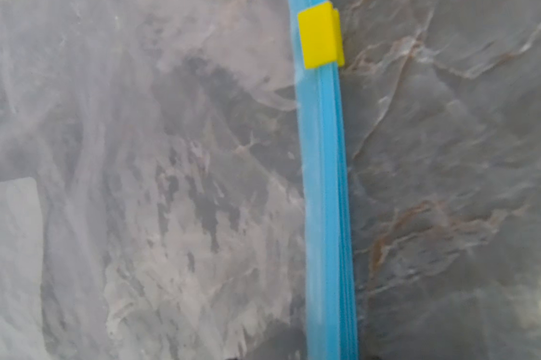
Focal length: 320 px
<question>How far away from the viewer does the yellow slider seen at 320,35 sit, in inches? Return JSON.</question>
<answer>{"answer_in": 3.4}</answer>
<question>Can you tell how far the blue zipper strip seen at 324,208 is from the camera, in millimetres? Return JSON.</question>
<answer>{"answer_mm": 92}</answer>
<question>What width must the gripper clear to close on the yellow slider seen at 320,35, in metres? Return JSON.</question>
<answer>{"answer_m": 0.011}</answer>
